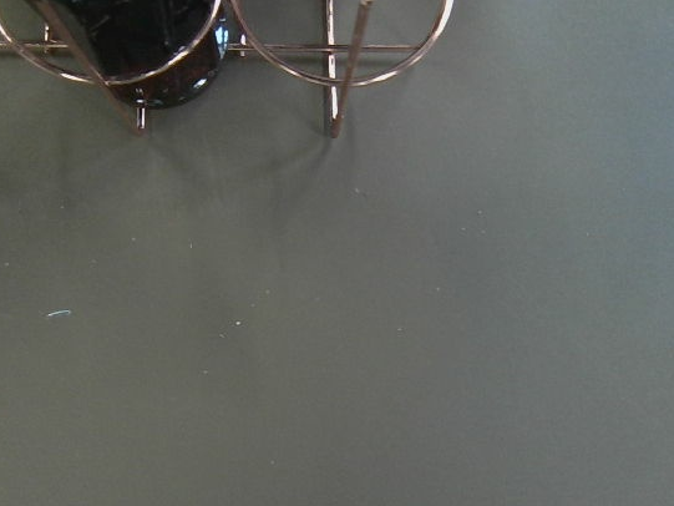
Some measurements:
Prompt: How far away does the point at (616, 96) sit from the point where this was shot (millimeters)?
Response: The camera is 188 millimeters from the point at (616, 96).

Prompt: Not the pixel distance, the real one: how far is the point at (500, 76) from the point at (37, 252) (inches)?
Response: That's roughly 5.9 inches.

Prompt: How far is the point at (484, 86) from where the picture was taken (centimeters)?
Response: The depth is 18.4 centimeters.

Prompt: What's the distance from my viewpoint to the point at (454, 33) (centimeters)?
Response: Somewhere near 18.6 centimeters.

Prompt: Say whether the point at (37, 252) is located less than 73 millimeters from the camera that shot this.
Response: No.

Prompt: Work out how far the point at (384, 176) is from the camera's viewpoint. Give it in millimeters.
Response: Approximately 178 millimeters.

